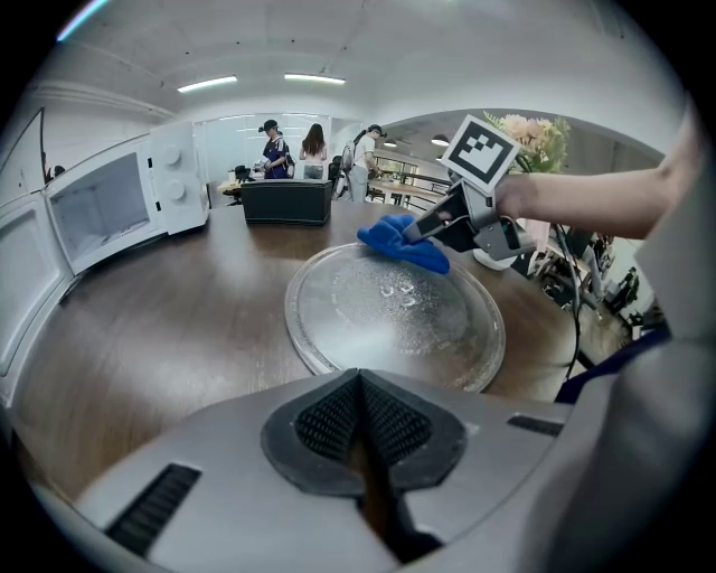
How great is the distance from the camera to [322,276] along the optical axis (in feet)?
0.673

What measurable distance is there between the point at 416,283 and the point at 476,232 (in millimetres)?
112

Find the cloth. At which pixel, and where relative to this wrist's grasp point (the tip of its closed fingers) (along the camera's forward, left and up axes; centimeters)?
[401,244], offset (13.4, -5.7, 11.5)

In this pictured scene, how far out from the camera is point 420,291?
204mm

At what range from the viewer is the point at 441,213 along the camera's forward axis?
7.58 inches

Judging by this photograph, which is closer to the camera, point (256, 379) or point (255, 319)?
point (256, 379)

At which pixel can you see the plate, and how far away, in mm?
[392, 313], 171 mm

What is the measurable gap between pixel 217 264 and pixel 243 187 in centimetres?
22.8

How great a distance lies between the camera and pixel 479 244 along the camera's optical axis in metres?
0.188

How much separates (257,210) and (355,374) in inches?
16.56

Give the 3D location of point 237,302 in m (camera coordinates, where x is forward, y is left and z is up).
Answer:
(0.164, 0.132, -0.019)

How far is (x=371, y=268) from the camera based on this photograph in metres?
0.234

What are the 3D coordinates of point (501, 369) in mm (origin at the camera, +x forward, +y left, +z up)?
(126, -142, -83)

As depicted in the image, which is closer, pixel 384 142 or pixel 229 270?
pixel 229 270

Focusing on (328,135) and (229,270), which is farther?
(328,135)

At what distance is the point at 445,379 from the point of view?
4.59 inches

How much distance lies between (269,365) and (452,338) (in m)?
0.167

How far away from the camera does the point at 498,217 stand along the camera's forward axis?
6.04 inches

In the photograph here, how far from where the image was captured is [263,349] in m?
0.128
